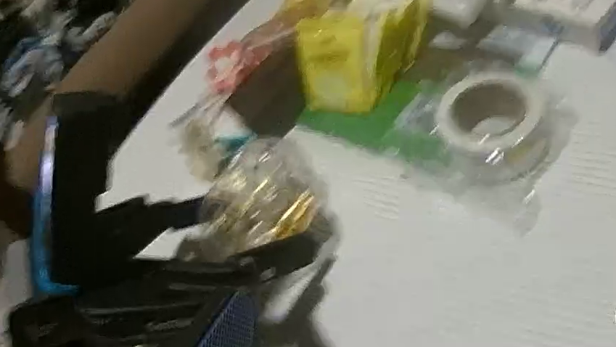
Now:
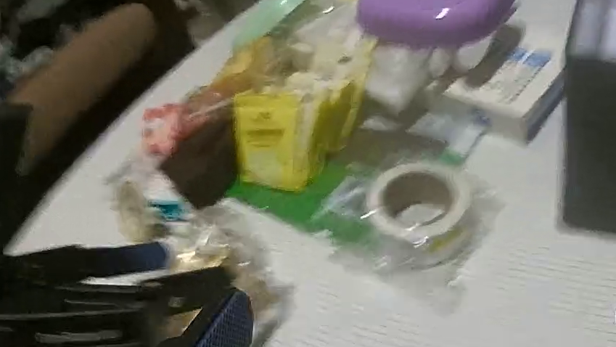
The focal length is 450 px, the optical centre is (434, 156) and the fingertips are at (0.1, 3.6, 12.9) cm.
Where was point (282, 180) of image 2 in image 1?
[350, 103]
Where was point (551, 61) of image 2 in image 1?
out of view
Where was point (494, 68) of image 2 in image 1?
out of view
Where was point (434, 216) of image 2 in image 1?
[506, 127]
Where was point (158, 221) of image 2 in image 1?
[226, 157]
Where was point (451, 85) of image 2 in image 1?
out of view
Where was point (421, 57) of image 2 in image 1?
out of view
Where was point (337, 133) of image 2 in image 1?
[404, 52]
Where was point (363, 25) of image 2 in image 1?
out of view
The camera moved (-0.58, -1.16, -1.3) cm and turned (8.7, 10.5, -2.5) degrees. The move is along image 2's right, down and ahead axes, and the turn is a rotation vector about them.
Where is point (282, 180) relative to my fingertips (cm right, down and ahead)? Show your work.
Same point in image 1: (350, 103)
Lens distortion: too large to triangulate
Depth by eye ≈ 31.0 cm
Right of the camera ≈ -10.9 cm
Down from the camera ≈ 1.7 cm
From the fingertips = (right, down, depth) - fingertips = (-10.9, 1.7, 31.0) - (0.1, 3.6, 12.9) = (-11.0, -1.9, 18.1) cm
If I closed now, would that point be between the fingertips? no
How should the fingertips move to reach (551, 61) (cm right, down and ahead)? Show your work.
Same point in image 1: out of view, so can't triangulate
Depth by eye ≈ 35.1 cm
Right of the camera ≈ 9.5 cm
Down from the camera ≈ -7.7 cm
From the fingertips = (right, down, depth) - fingertips = (9.5, -7.7, 35.1) - (0.1, 3.6, 12.9) = (9.4, -11.3, 22.2) cm
If I closed now, would that point be between the fingertips? no
